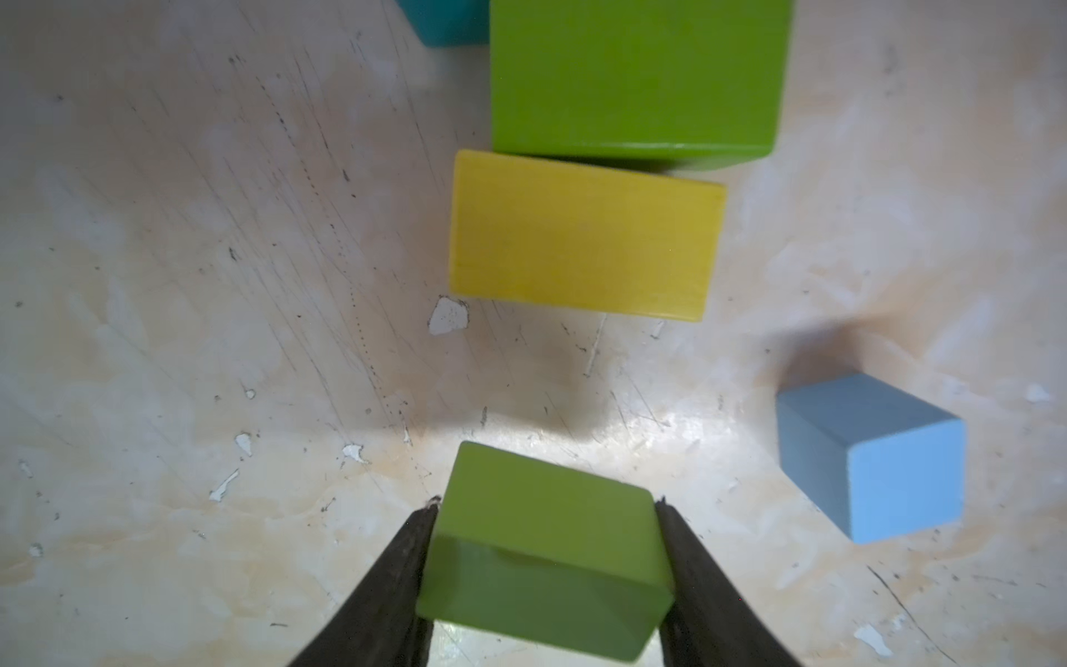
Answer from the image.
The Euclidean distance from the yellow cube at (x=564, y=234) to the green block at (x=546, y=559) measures 2.4 inches.
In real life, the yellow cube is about 2.3 inches long.
